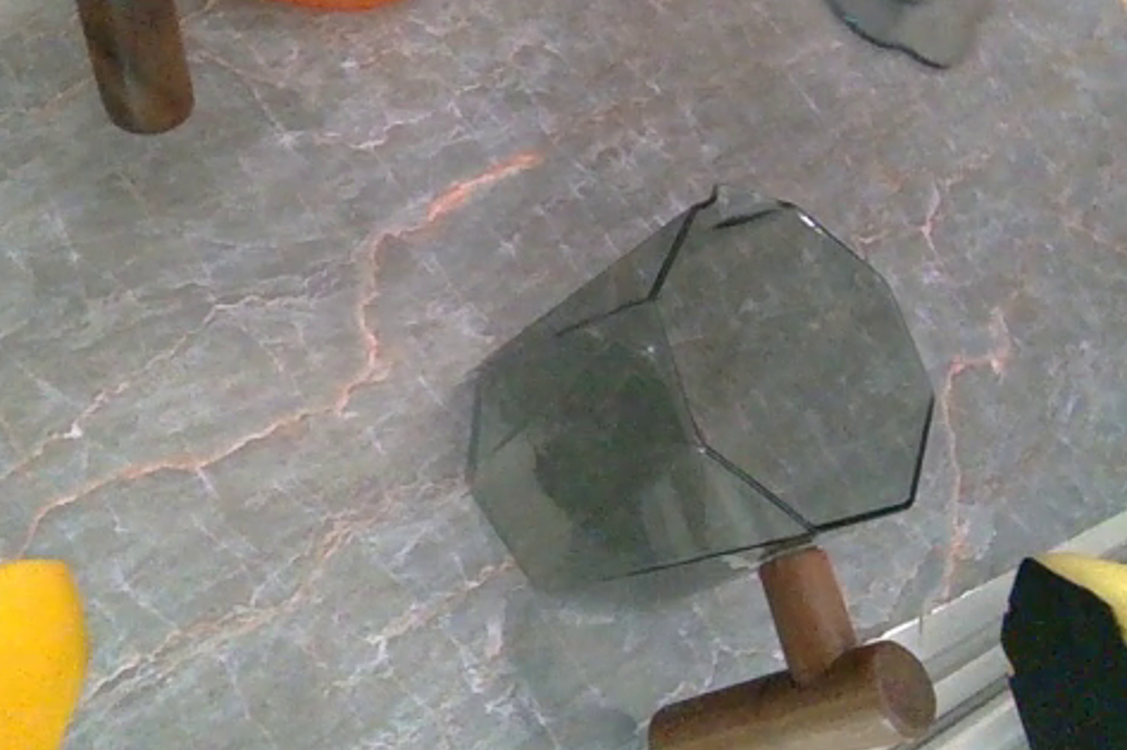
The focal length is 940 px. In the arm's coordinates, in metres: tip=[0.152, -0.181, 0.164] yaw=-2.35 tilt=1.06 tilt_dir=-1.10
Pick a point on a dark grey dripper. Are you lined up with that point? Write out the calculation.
Dark grey dripper: pixel (708, 403)
Spot straight below the gripper: (220, 714)
Error right in the picture ≈ 0.072 m
Error up in the picture ≈ 0.055 m
Picture right, in the arm's axes = (cos(yaw), sin(yaw)) = (cos(-2.35), sin(-2.35)) = (-0.703, -0.711)
Picture up, in the arm's axes = (-sin(yaw), cos(yaw)) = (0.711, -0.703)
Move = error right × picture right + error up × picture up = 0.072 × (-0.703, -0.711) + 0.055 × (0.711, -0.703) = (-0.012, -0.090) m
Target = tip + move = (0.152, -0.181) + (-0.012, -0.090) = (0.140, -0.271) m
Length of the move = √((-0.012)² + (-0.090)²) = 0.091 m
Lined up (within 0.02 m)? 0.091 ≥ 0.02, so no
